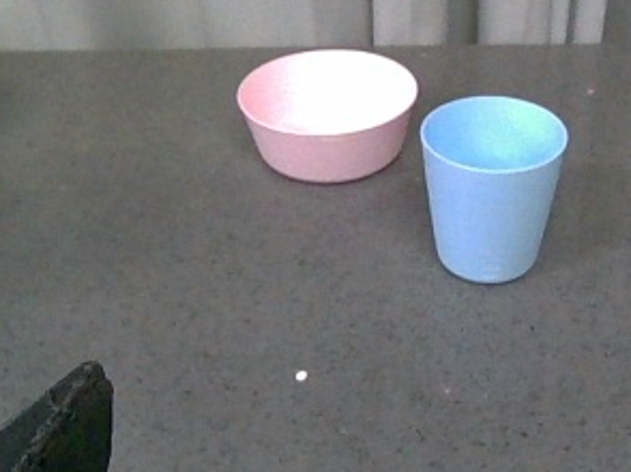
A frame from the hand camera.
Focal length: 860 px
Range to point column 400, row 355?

43.0 cm

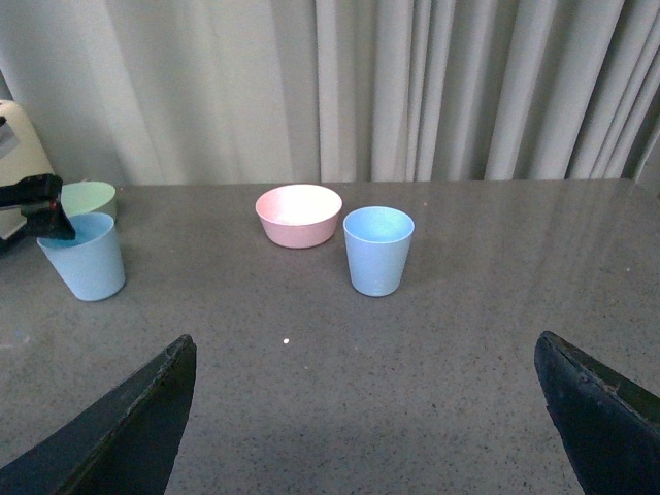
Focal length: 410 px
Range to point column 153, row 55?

63.0 cm

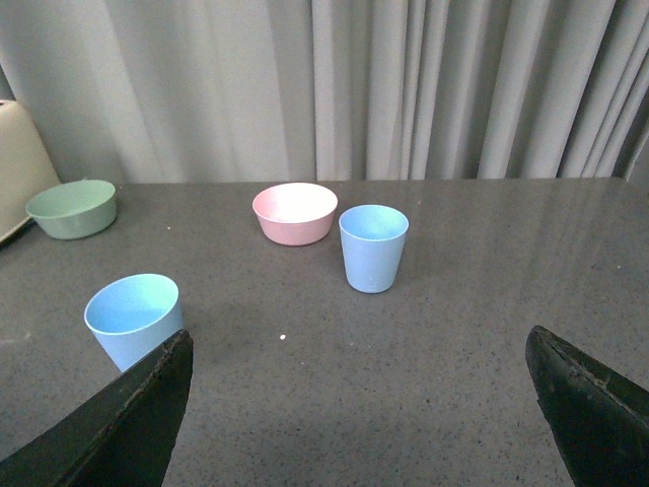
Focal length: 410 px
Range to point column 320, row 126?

68.5 cm

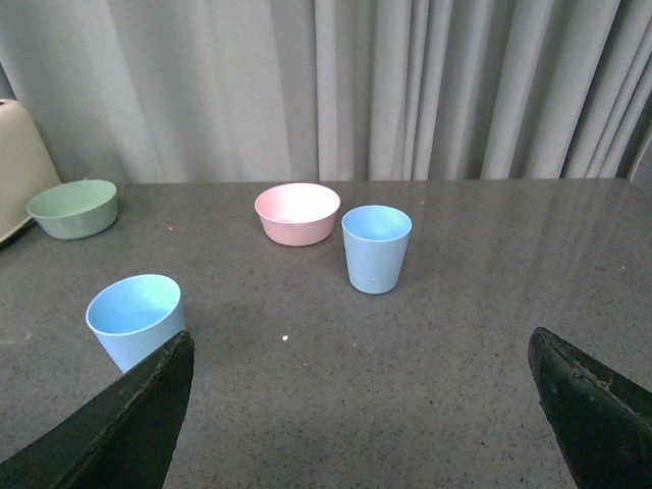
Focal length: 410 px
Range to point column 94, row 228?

59.6 cm

